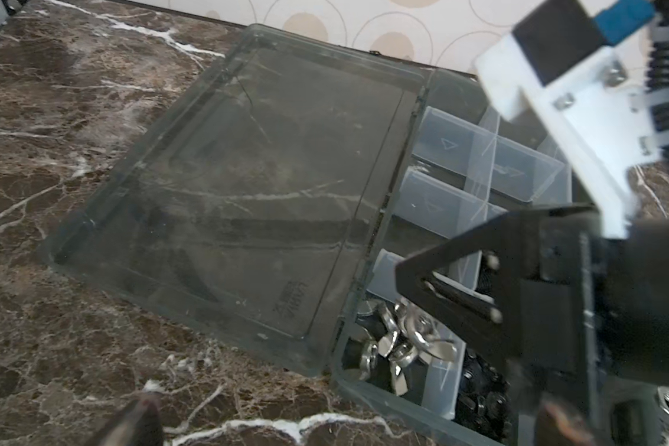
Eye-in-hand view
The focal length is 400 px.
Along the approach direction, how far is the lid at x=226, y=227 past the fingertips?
approximately 20.1 cm
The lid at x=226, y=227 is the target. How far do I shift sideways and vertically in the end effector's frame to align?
9.2 cm to the left, 7.3 cm down
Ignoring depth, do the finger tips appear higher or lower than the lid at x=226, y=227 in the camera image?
lower
